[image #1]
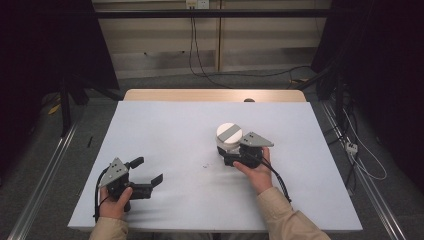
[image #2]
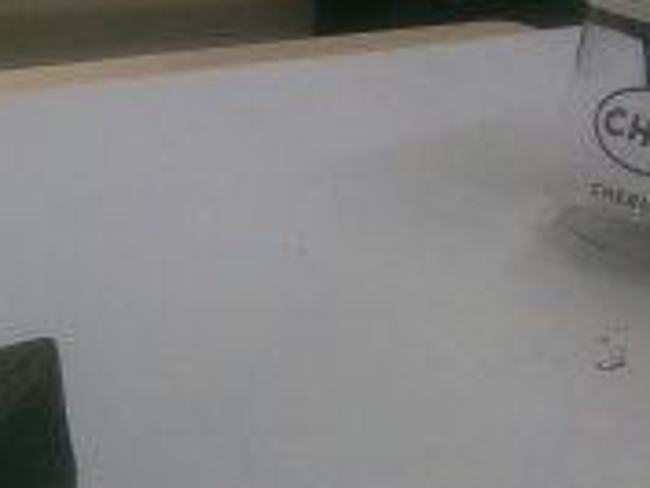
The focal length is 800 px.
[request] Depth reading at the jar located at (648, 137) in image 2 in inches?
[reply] 10.7 inches
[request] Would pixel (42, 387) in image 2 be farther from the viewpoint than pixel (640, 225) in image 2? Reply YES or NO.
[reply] NO
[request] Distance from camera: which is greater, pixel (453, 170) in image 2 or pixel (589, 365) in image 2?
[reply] pixel (453, 170) in image 2
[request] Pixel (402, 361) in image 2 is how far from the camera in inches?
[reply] 9.4 inches
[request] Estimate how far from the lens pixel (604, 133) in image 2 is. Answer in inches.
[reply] 11.1 inches
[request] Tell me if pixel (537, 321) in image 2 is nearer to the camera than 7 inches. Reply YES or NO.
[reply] NO
